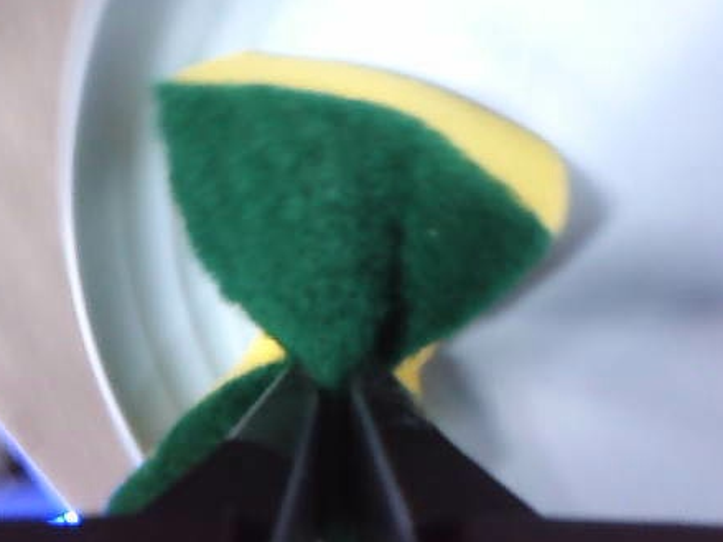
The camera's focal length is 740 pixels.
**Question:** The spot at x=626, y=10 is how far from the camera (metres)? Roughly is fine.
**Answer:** 0.15m

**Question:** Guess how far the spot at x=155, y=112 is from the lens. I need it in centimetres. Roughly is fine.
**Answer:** 17cm

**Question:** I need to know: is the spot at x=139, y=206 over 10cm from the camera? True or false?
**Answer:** True

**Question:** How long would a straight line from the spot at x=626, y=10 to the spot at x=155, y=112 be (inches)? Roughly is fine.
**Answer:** 4in

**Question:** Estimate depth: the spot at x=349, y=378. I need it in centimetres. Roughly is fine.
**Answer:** 12cm

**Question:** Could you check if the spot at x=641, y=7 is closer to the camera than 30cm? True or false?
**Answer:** True

